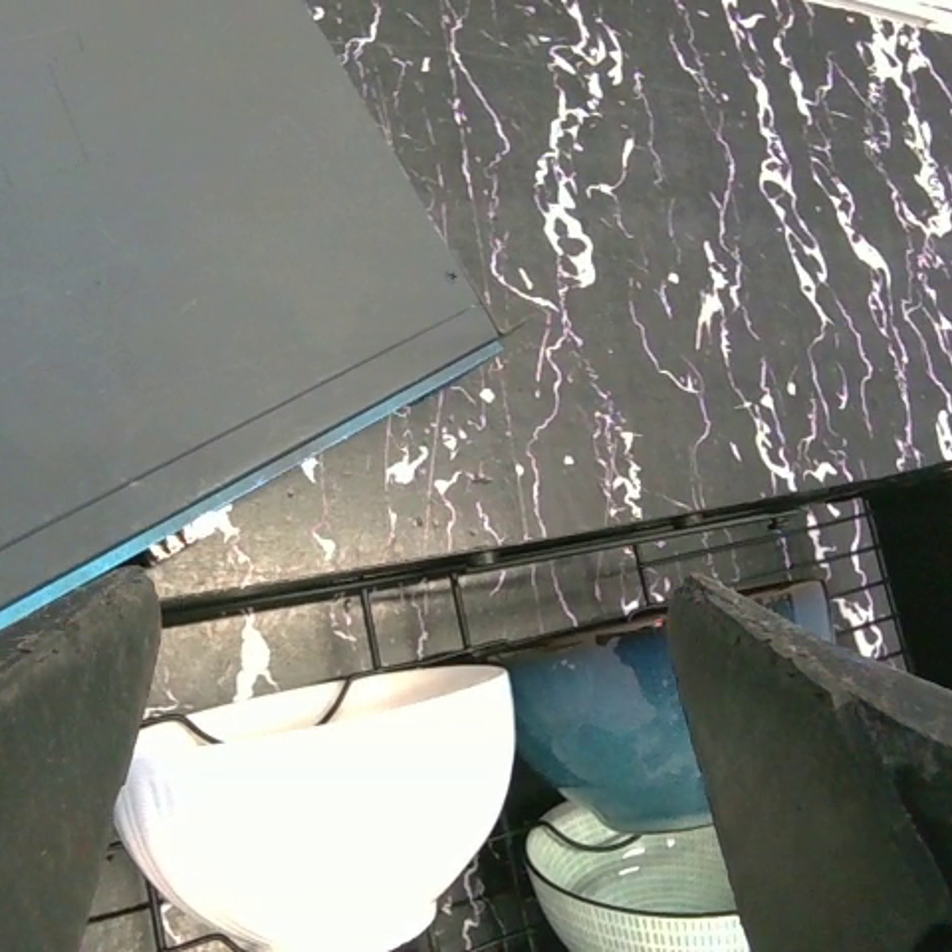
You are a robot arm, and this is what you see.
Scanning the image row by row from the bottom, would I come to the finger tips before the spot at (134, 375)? Yes.
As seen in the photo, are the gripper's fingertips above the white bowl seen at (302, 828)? Yes.
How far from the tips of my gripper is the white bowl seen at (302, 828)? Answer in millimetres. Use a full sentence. The white bowl seen at (302, 828) lies roughly 92 mm from the fingertips.
